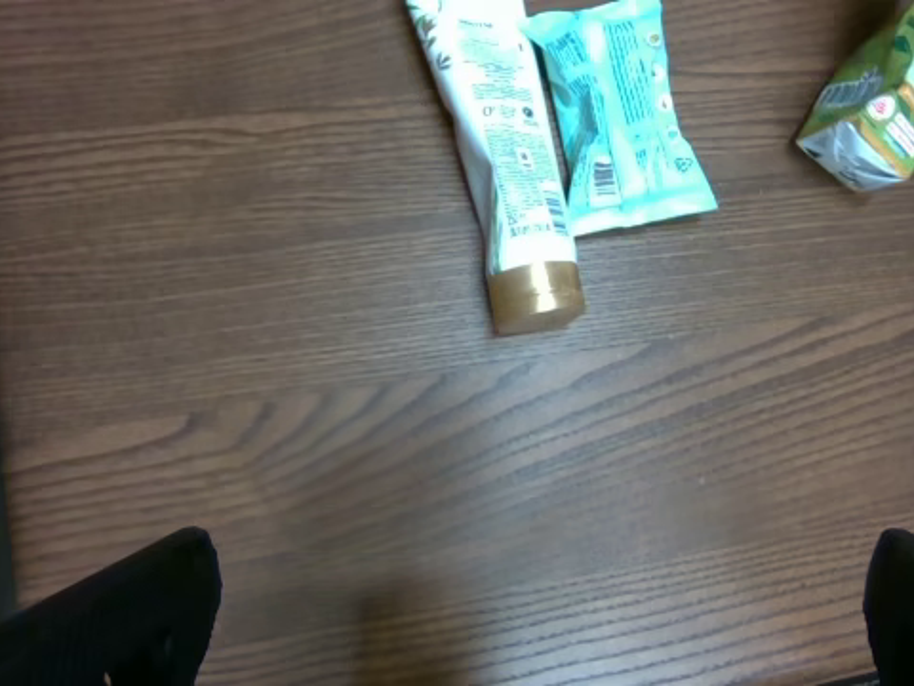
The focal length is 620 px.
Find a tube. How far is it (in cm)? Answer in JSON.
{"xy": [476, 46], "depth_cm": 32.9}
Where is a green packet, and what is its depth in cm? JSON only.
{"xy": [886, 98], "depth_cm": 32.6}
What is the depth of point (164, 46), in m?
0.344
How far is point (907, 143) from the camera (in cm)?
32.9
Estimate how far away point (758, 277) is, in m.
0.367
